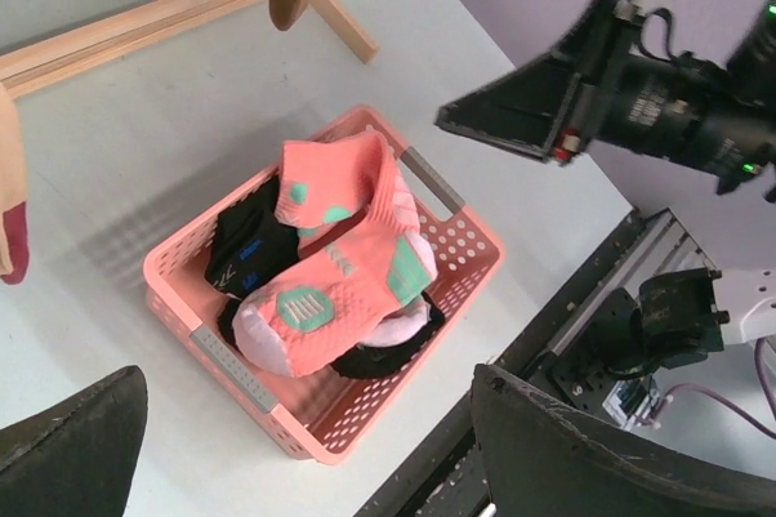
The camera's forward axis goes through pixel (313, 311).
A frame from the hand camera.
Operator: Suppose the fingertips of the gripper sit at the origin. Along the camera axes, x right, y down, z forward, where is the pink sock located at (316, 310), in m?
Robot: (0.004, -0.019, 0.314)
